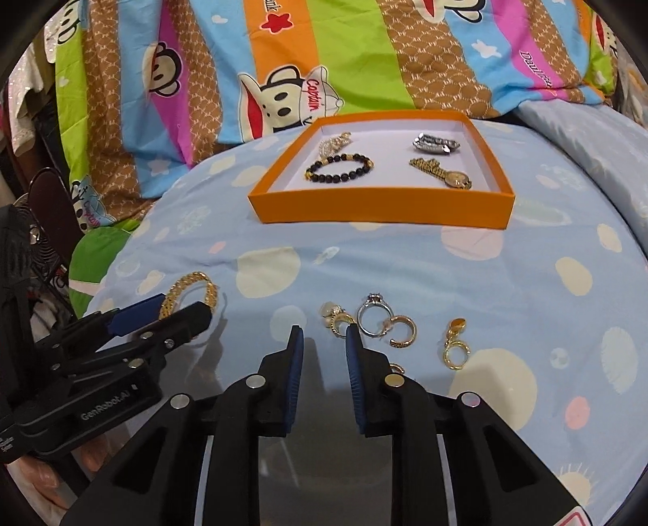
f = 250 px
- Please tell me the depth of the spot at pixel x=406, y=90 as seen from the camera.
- ~34.5 centimetres
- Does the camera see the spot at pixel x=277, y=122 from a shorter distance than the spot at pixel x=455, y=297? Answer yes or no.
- No
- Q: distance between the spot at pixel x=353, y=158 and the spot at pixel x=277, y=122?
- ~25.7 centimetres
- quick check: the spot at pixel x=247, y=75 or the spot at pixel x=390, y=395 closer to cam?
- The spot at pixel x=390, y=395
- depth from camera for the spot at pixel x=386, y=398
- ~7.3 centimetres
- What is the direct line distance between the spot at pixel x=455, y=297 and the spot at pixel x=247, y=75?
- ~51.9 centimetres
